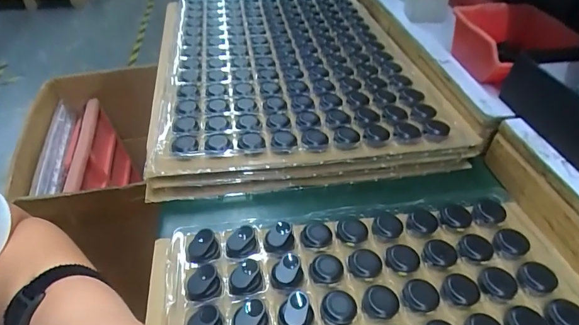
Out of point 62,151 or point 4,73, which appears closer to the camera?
point 62,151

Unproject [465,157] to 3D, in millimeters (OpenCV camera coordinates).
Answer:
(203, -5, 441)

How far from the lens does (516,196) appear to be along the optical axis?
0.413 metres

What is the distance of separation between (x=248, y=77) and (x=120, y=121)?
640mm

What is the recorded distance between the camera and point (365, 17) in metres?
0.648

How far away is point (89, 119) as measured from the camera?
2.760 feet

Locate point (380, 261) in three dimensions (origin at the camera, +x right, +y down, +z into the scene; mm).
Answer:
(84, 91, 347)

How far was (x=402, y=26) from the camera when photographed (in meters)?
0.652

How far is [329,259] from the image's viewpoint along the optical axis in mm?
344

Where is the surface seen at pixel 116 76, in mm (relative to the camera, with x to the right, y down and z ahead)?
(-433, -214, 907)

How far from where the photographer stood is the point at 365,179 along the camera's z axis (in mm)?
434

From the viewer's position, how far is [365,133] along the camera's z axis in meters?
0.429

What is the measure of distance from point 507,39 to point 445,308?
15.08 inches

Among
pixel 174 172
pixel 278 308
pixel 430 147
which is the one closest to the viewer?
pixel 278 308

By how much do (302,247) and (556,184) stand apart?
246mm

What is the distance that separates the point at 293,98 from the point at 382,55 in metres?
0.181

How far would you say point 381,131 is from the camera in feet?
1.421

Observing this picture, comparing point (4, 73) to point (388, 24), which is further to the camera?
point (4, 73)

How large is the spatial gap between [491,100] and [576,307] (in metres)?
0.240

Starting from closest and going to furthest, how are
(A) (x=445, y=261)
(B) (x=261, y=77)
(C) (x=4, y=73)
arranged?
1. (A) (x=445, y=261)
2. (B) (x=261, y=77)
3. (C) (x=4, y=73)

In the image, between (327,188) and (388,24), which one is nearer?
(327,188)

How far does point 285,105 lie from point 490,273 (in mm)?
281

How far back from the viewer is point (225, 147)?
1.313ft
